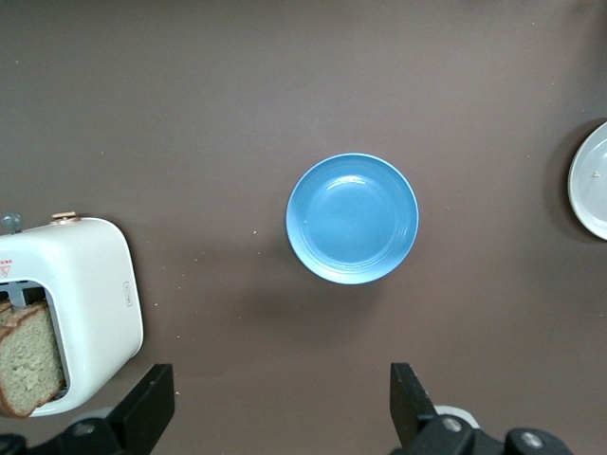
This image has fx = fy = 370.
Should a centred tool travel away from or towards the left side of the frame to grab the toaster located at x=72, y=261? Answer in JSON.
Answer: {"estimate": "towards"}
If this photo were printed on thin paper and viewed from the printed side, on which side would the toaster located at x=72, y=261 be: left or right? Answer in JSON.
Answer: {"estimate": "left"}
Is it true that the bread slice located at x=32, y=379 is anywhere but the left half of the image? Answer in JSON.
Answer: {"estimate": "no"}
